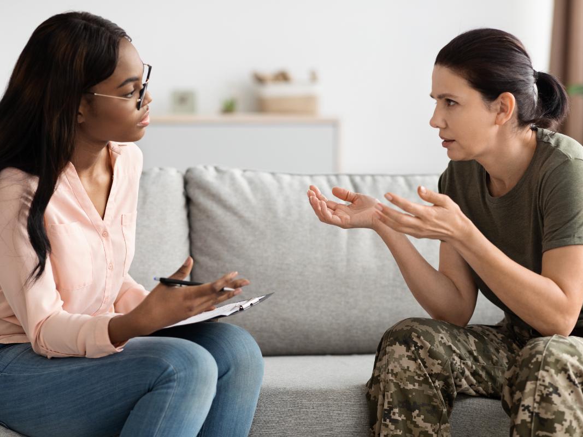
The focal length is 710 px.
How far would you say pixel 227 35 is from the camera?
4.52 meters

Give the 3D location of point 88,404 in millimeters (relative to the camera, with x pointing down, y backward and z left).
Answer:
(319, -1206, 347)

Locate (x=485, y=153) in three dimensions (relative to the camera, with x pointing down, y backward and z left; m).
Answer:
(-0.14, -1.52, -0.42)

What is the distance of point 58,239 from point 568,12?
13.1 feet

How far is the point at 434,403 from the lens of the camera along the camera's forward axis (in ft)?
4.58

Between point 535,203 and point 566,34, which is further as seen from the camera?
point 566,34

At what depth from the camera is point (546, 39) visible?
4.78 meters

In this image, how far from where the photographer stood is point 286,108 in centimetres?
425

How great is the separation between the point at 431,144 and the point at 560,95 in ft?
10.8

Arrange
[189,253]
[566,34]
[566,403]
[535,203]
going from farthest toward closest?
[566,34] > [189,253] > [535,203] > [566,403]

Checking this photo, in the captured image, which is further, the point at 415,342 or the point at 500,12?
the point at 500,12

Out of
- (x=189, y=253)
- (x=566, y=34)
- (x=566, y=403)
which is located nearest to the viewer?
(x=566, y=403)

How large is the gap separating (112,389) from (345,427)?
0.54m

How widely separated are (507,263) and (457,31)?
3700 mm

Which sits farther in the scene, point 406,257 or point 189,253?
point 189,253

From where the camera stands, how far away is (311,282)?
1923mm

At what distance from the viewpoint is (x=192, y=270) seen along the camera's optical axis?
195 centimetres

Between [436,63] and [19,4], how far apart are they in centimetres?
354

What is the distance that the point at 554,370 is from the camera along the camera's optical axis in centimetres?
126

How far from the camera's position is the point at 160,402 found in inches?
46.6

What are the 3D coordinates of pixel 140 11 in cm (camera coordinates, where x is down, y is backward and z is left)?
(-130, -442, 95)

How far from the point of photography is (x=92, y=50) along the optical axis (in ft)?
4.32

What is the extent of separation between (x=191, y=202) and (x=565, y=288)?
3.47 ft
